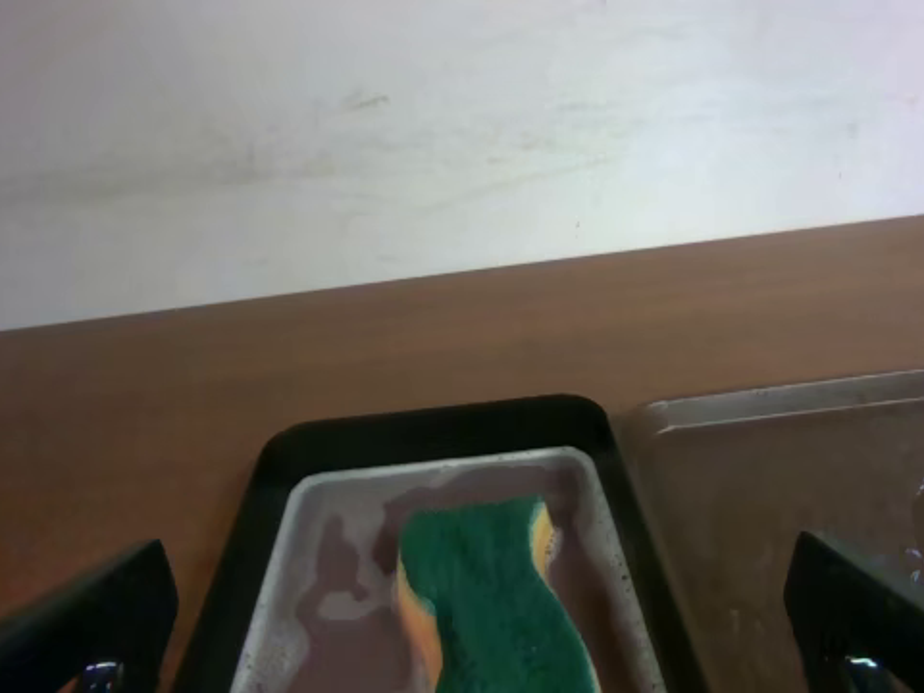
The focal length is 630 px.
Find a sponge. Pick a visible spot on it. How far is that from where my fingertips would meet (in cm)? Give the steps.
Where the fingertips would meet: at (479, 569), depth ≈ 9.5 cm
Sponge: at (486, 618), depth ≈ 24.6 cm
Forward = object depth − fingertip depth = 24.6 − 9.5 = 15.1 cm
Right of the fingertips ≈ 0.1 cm
Down from the fingertips ≈ 7.3 cm
Straight-line distance = √(forward² + right² + down²) = √(15.1² + 0.1² + 7.3²) = 16.8 cm
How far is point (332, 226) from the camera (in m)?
0.59
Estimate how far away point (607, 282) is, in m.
0.58
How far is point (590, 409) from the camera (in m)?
0.35
